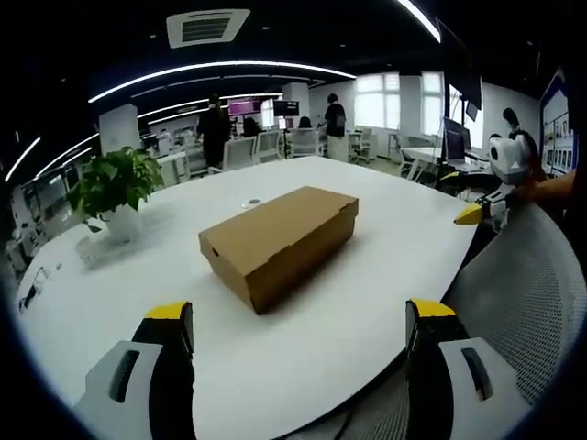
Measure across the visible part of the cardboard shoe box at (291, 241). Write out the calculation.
Actual span ~ 16.8 cm
Edge pixels: (259, 205), (315, 269)
Span in pixels = sqrt((315 - 259)**2 + (269 - 205)**2) = 85 px
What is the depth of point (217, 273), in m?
0.32
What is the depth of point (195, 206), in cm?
65.7
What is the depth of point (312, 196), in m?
0.43
